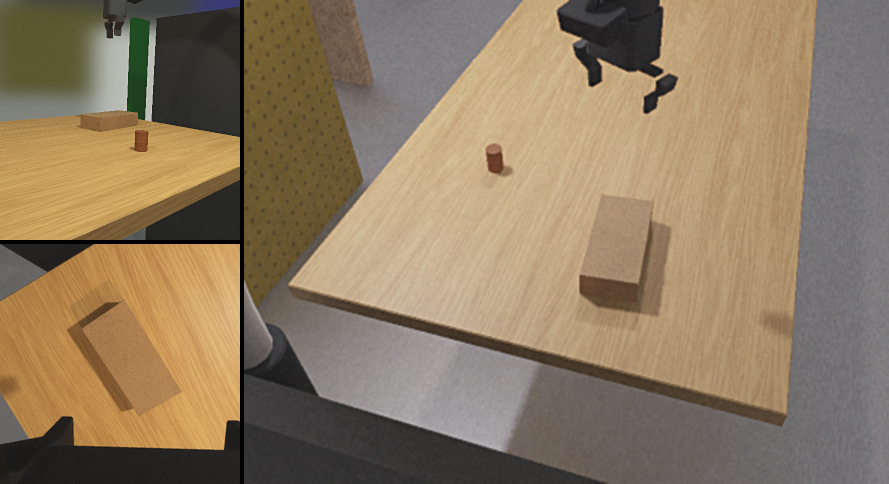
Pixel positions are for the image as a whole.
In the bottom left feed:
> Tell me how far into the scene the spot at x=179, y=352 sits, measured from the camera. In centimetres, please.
35.8 centimetres
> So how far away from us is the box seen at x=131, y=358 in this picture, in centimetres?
32.6 centimetres
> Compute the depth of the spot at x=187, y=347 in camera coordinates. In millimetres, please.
355 millimetres
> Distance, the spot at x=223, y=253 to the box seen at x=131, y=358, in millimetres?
216 millimetres
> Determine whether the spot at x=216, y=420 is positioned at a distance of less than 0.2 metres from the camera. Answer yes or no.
no
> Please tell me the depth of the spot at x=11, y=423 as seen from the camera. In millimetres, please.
1392 millimetres
